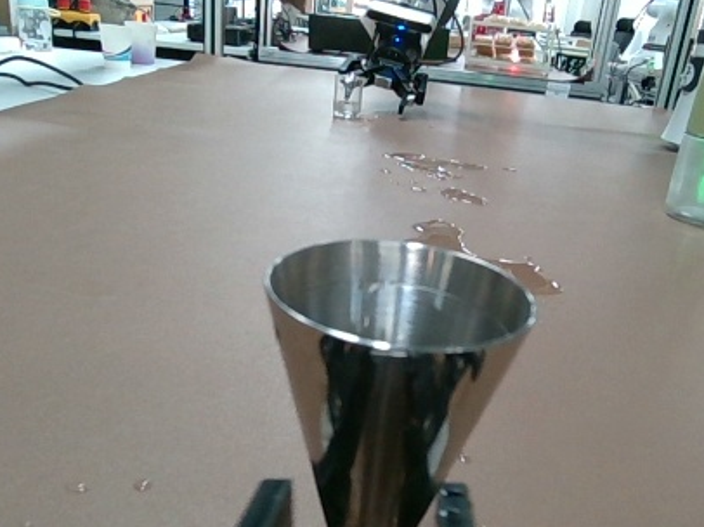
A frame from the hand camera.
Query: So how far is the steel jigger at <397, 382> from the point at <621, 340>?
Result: Around 31.7 centimeters.
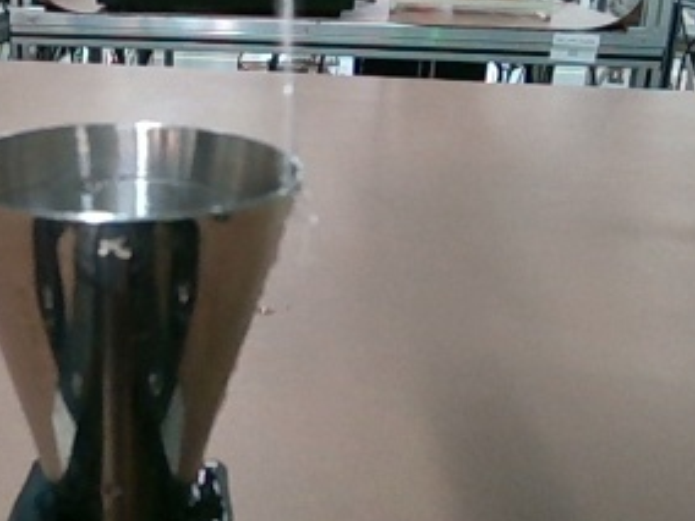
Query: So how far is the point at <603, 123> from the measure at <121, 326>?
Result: Around 90.7 centimeters.
